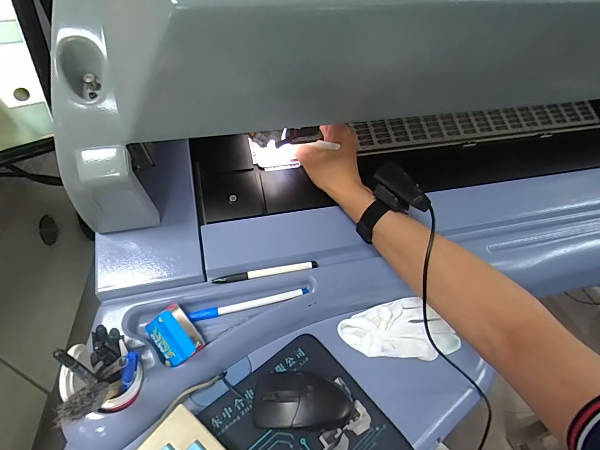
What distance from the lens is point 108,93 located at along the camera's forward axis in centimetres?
31.3

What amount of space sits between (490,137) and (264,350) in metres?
0.481

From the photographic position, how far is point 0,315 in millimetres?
826

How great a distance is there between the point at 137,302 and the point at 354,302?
0.279 meters

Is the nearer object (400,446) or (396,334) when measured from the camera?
(400,446)

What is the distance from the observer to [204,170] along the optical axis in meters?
0.478

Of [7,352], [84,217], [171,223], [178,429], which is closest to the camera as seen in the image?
[178,429]

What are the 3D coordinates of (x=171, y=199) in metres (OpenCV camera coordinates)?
(-0.169, -0.033, 0.451)

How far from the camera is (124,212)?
39.5 centimetres

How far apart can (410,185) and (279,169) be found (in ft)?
0.626

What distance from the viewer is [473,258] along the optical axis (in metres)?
0.335

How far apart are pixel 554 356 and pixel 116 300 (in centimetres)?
43.7

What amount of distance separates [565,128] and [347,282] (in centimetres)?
45.5

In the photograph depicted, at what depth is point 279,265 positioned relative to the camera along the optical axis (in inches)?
17.49

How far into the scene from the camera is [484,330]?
1.021 ft

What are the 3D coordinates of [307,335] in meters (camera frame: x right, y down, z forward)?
(0.009, 0.145, 0.450)

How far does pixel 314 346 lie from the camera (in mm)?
441

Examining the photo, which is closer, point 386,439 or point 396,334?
point 386,439

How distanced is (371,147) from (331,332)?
0.277m

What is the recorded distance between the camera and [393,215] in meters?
0.392

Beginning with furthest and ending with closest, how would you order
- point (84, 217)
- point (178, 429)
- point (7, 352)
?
1. point (7, 352)
2. point (84, 217)
3. point (178, 429)

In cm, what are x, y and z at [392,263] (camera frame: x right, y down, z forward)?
(10.7, 4.4, 39.7)

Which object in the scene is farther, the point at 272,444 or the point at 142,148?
the point at 142,148
